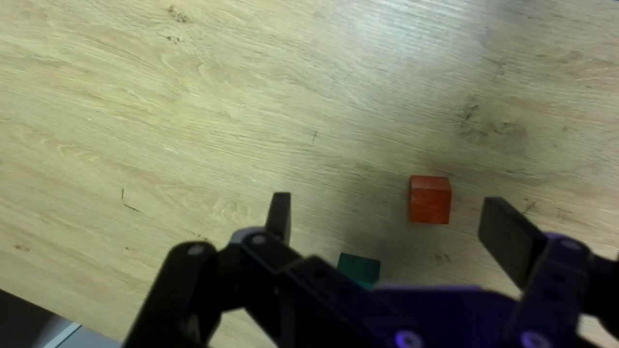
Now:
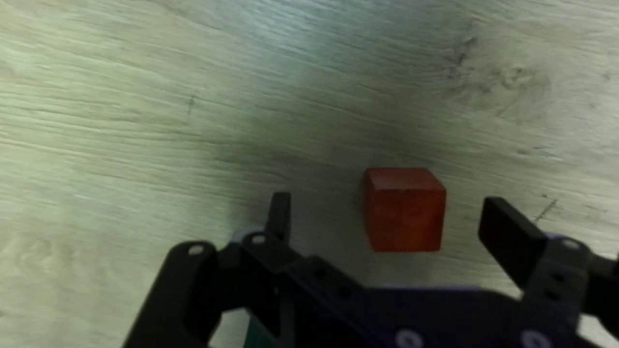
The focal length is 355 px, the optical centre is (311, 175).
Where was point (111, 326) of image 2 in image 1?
hidden
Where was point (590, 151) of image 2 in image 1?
[556, 173]
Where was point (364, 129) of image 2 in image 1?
[409, 153]
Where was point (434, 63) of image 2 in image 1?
[451, 118]
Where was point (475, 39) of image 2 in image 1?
[477, 106]
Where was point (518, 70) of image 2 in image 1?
[505, 124]
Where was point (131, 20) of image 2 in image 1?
[288, 93]
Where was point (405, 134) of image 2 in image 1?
[433, 157]
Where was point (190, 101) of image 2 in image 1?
[314, 134]
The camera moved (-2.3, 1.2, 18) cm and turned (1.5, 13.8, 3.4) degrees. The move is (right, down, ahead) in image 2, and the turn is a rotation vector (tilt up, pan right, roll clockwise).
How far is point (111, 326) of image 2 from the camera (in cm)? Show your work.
Match in image 1: hidden, so can't triangulate
Estimated depth ≈ 26.1 cm
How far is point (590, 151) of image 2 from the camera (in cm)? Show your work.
Match in image 1: (556, 173)
Lens distortion: small
Corrected for the turn = (556, 173) rotated by (-1.5, -13.8, -3.4) degrees = (446, 172)
Parallax in x = 446 − 590 = -144 px
Pixels from centre = 446 − 311 = 135 px
Depth = (focal length × move right − pixels from centre × move ahead) ÷ parallax = (355 × (-2.3) − 135 × 18) ÷ (-144) = (-816.5 − 2430) ÷ (-144) = -3246.5 ÷ (-144) = 22.5 cm
